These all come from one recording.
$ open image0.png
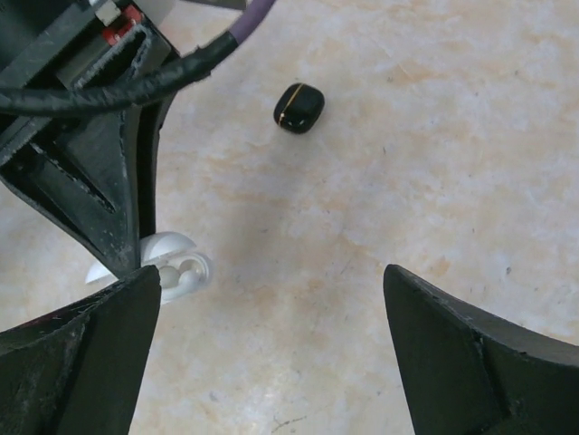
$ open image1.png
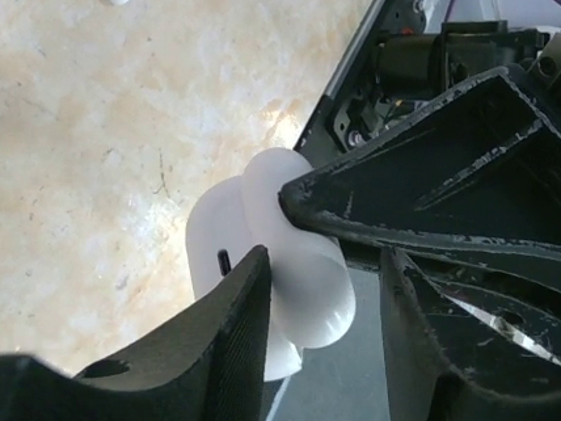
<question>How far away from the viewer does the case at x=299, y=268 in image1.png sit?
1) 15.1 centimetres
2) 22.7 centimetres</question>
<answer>1</answer>
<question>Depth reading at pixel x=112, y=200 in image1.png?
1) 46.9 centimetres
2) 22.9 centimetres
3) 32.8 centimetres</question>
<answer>3</answer>
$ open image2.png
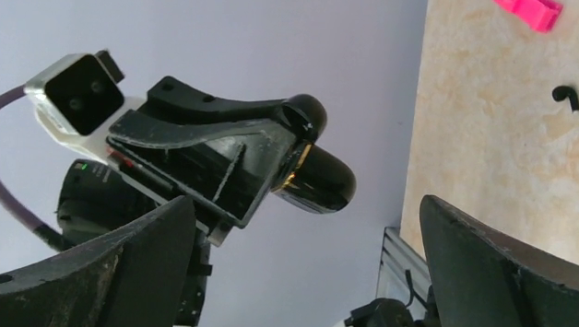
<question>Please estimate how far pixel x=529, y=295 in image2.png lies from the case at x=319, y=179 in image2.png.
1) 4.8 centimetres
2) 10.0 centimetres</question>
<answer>2</answer>
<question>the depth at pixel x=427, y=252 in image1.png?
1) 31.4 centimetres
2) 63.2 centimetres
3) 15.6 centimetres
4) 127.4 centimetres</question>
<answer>3</answer>
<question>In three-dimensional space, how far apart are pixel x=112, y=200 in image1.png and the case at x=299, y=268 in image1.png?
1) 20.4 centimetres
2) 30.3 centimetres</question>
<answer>1</answer>
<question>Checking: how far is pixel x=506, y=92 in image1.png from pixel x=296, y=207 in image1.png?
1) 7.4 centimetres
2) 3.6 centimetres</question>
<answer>1</answer>
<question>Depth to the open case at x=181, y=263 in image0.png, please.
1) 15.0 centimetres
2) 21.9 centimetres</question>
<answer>2</answer>
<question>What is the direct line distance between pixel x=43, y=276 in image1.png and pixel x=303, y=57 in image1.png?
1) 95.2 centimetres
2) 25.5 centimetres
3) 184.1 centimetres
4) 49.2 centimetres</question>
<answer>2</answer>
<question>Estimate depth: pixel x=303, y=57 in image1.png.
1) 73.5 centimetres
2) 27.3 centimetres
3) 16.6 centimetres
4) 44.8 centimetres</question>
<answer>4</answer>
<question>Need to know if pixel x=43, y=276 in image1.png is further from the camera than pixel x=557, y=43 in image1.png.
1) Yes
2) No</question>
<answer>1</answer>
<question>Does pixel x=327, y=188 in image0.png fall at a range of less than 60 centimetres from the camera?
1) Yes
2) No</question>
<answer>1</answer>
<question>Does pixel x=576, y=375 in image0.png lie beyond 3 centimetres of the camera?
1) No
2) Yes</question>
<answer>2</answer>
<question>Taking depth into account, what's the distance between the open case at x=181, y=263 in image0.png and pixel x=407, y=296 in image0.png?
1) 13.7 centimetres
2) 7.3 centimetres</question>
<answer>1</answer>
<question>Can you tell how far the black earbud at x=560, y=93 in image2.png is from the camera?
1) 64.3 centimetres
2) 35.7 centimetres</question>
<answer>2</answer>
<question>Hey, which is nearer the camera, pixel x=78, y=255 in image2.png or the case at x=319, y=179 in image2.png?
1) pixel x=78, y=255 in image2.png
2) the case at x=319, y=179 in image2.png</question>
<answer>1</answer>
